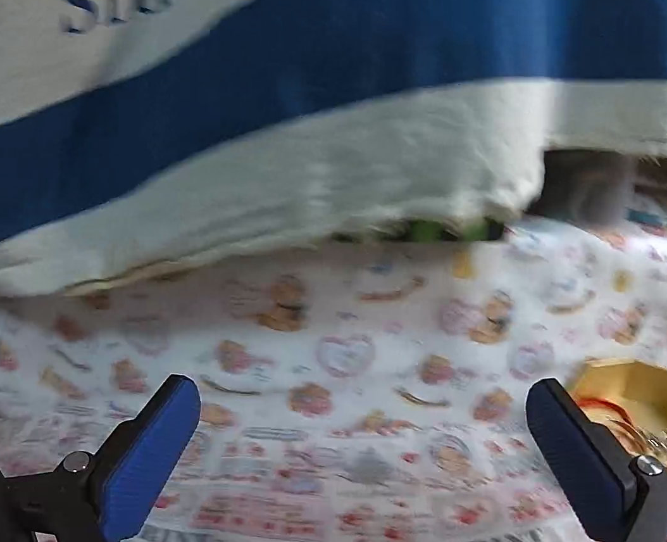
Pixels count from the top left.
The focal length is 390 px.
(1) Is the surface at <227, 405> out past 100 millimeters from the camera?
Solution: Yes
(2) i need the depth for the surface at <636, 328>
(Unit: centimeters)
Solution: It's roughly 24 centimeters from the lens.
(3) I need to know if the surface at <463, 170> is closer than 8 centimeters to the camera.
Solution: No
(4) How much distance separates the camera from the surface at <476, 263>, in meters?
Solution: That's 0.22 meters.
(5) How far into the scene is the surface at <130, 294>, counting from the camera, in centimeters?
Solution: The surface at <130, 294> sits about 23 centimeters away.
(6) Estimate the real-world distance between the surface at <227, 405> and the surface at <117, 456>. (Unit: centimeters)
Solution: It comes to 20 centimeters.
